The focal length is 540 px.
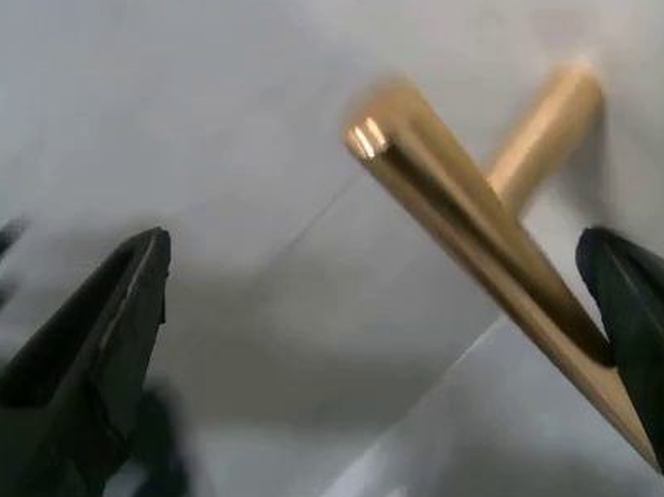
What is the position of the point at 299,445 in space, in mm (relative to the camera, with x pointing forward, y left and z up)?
(855, 52, -313)

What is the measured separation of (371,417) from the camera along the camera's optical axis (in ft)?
2.87

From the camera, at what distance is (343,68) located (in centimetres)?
56.2

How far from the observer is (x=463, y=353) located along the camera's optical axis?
0.87 m

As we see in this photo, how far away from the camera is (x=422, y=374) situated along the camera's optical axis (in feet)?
2.82

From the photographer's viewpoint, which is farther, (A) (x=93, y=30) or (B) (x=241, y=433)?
(B) (x=241, y=433)

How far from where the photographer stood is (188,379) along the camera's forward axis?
2.385 ft

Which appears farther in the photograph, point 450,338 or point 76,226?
point 450,338

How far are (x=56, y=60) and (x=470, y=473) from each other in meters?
0.74

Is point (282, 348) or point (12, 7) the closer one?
point (12, 7)

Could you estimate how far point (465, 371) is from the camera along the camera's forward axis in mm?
880

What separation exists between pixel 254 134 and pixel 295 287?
0.689ft

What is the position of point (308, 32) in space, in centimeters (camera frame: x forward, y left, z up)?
(52.9, 2.2, 21.0)

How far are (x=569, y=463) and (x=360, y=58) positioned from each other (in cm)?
57.8

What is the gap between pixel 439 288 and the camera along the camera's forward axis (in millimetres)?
776

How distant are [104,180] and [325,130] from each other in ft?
0.76

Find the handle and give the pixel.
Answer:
(470, 211)

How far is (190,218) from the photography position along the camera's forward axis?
0.59 m
